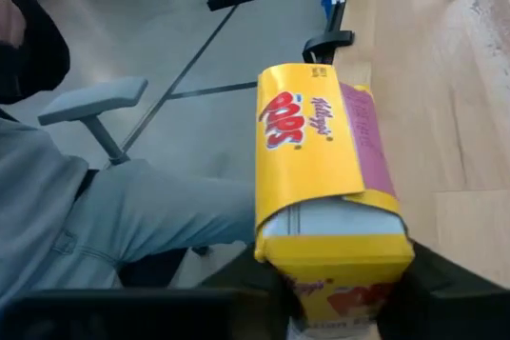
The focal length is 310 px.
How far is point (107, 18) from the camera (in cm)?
424.0
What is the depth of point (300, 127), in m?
0.085
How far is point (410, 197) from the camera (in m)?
0.204
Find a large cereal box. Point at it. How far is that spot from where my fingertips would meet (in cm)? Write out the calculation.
Where the fingertips would meet: pixel (324, 227), depth ≈ 10.9 cm
Large cereal box: pixel (332, 239), depth ≈ 7.0 cm
Ahead = object depth - fingertip depth = 7.0 - 10.9 = -3.9 cm
Right of the fingertips ≈ -0.2 cm
Down from the fingertips ≈ -0.4 cm
Total distance = sqrt(ahead^2 + right^2 + down^2) = sqrt((-3.9)^2 + (-0.2)^2 + (-0.4)^2) = 3.9 cm
